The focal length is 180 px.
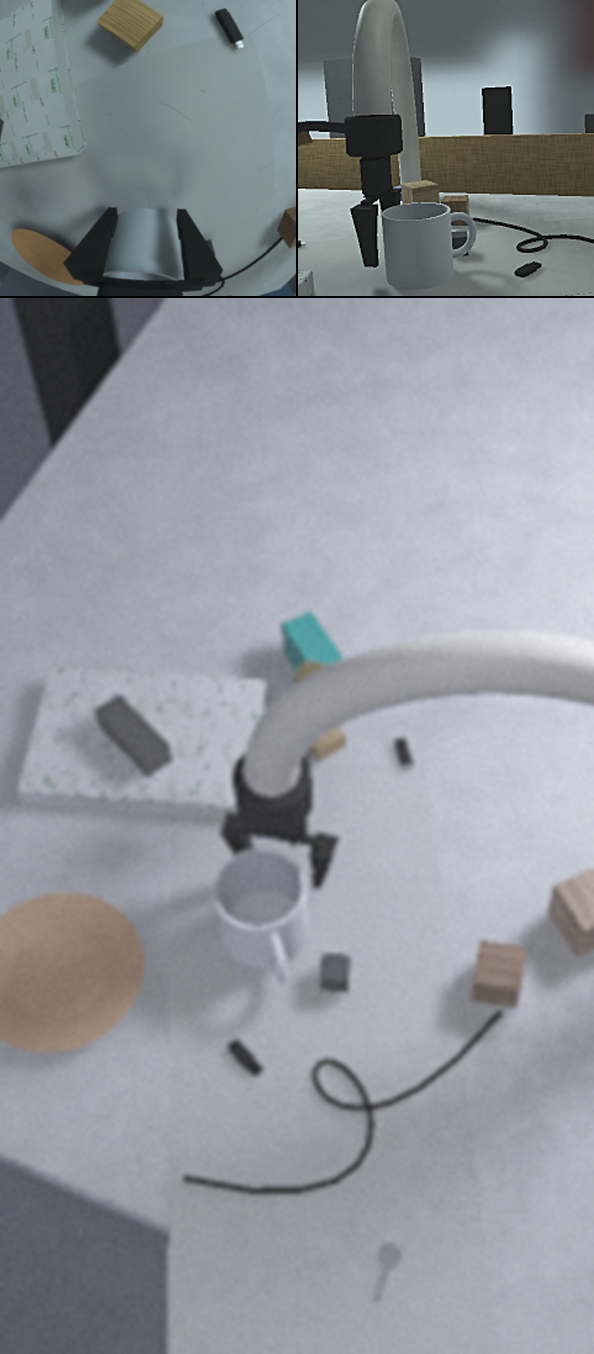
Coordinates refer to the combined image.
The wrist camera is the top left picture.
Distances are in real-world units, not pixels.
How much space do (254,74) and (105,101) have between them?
14.6 cm

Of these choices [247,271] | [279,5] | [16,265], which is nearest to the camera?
[279,5]

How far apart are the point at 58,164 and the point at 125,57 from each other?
0.439 feet

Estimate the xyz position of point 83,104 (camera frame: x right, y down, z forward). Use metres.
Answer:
(-0.062, -0.042, 0.157)

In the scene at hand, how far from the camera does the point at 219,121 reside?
0.510ft

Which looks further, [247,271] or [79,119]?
[247,271]

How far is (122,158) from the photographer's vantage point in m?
0.173

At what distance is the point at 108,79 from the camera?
0.486ft

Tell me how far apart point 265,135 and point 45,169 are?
251 mm

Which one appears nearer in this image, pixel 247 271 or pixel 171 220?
pixel 171 220

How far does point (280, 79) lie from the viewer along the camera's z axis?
0.136 meters

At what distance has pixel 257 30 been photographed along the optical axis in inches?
4.77

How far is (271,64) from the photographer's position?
13.2 cm

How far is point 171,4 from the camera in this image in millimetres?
121

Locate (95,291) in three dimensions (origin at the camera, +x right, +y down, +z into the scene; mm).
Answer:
(-123, 323, 288)

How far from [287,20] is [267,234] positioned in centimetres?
29.4

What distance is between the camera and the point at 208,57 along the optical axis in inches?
5.37
